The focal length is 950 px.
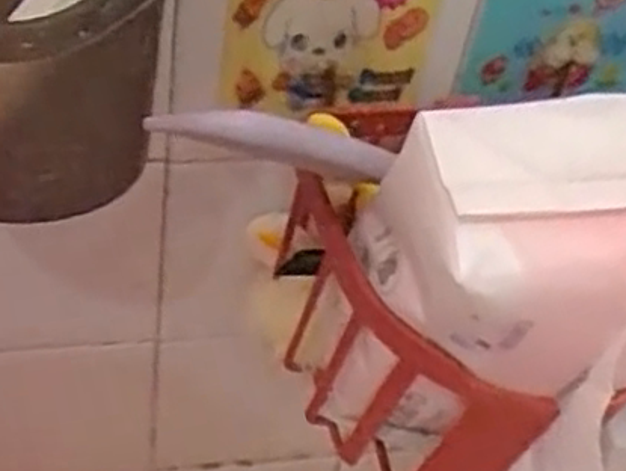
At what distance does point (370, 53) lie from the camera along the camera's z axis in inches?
14.12

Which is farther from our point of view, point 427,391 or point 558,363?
point 427,391

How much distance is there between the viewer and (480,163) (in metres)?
0.249

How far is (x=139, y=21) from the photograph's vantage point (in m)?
0.238

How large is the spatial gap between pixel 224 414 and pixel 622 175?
0.296 meters

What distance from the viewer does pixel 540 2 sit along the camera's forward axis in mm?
362

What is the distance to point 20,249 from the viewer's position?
0.376 metres

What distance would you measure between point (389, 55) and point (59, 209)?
0.142 metres

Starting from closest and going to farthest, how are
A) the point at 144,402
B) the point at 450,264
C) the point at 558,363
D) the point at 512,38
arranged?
the point at 450,264
the point at 558,363
the point at 512,38
the point at 144,402

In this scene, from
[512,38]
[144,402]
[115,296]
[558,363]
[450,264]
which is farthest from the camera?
[144,402]

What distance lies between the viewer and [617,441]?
0.548m

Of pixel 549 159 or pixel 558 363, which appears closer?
pixel 549 159

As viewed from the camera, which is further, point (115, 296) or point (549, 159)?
point (115, 296)

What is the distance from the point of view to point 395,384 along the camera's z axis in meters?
0.325

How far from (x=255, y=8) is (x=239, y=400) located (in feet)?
0.760

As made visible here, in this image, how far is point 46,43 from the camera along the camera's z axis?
0.232 meters

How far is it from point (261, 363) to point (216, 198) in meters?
0.124

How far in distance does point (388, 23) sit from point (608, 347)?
0.472ft

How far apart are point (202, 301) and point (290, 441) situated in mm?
137

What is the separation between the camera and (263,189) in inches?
15.09

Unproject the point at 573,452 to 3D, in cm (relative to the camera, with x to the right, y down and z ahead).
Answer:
(7.6, 6.4, 29.6)

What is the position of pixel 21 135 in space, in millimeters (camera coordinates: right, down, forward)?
(-81, -28, 258)

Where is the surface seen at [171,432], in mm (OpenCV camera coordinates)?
(-75, 105, 499)
